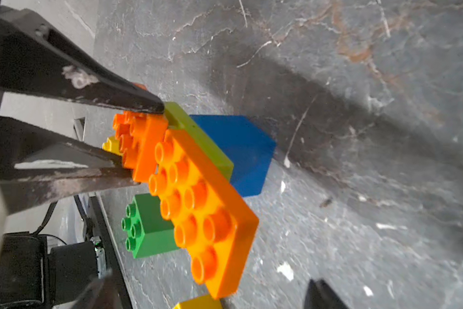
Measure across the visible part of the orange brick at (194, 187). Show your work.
Actual size: about 6.9 cm
Opposite edges: (166, 131), (240, 278)
Size in pixels = sqrt((240 - 166)^2 + (278 - 131)^2) = 165 px
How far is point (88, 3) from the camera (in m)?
0.600
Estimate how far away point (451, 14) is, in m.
0.111
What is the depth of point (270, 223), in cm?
18.3
